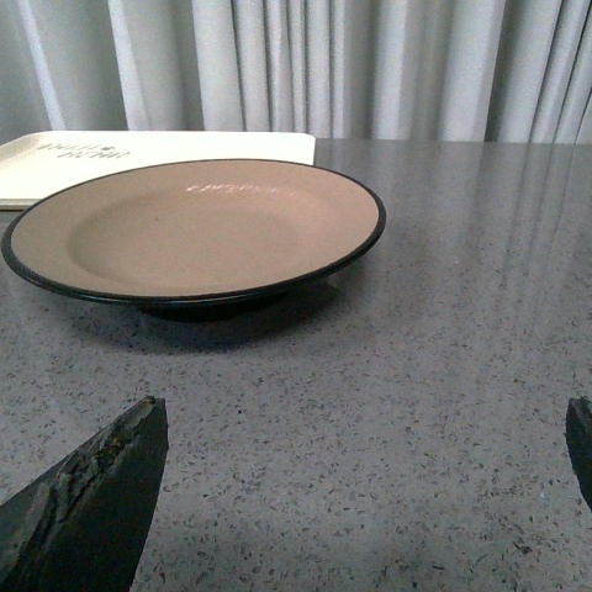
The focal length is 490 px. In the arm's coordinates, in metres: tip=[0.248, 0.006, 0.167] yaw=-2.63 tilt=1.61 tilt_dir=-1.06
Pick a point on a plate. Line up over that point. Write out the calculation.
Plate: pixel (180, 234)
Spot straight below the gripper: below the picture
Offset right in the picture ≈ -0.106 m
Offset up in the picture ≈ 0.254 m
Picture right, in the arm's axes = (cos(yaw), sin(yaw)) = (cos(-2.63), sin(-2.63)) = (-0.872, -0.490)
Picture up, in the arm's axes = (-sin(yaw), cos(yaw)) = (0.490, -0.872)
Move = offset right * picture right + offset up * picture up = -0.106 * (-0.872, -0.490) + 0.254 * (0.490, -0.872) = (0.217, -0.170) m
Target = tip + move = (0.248, 0.006) + (0.217, -0.170) = (0.465, -0.164) m
Length of the move = sqrt(0.217^2 + (-0.170)^2) = 0.276 m
Already lined up (within 0.02 m)? 0.276 >= 0.02, so no
